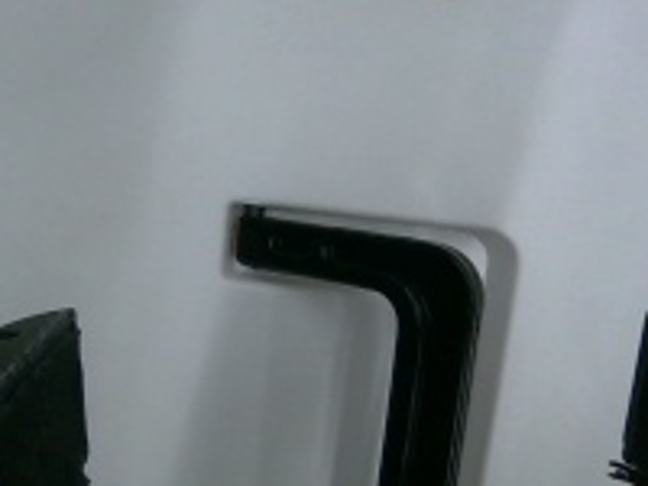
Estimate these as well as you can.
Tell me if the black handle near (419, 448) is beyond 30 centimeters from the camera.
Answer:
No
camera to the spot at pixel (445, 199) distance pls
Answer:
14.8 centimeters
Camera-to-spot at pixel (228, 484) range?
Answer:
15.6 centimeters
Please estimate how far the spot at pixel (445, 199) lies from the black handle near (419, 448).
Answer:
5.2 centimeters
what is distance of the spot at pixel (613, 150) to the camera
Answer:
14.8 centimeters
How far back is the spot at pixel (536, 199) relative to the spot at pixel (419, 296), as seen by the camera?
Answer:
2.1 centimeters
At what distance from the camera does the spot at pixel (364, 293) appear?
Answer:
15.2 centimeters
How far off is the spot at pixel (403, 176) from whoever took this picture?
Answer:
14.8 centimeters
